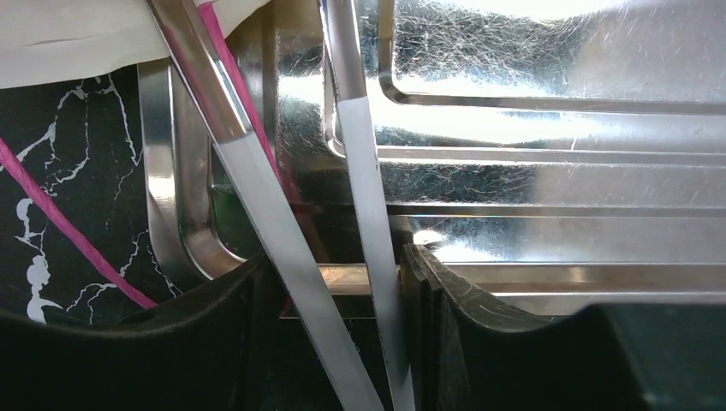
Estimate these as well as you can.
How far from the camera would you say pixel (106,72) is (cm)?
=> About 12.9 cm.
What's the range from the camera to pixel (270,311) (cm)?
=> About 12.2 cm.
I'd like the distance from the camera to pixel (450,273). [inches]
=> About 4.2 in.
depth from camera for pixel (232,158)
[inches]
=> About 4.2 in.
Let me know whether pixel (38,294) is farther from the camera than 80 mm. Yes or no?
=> Yes.
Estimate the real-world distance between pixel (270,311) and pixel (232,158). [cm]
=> About 5.1 cm.
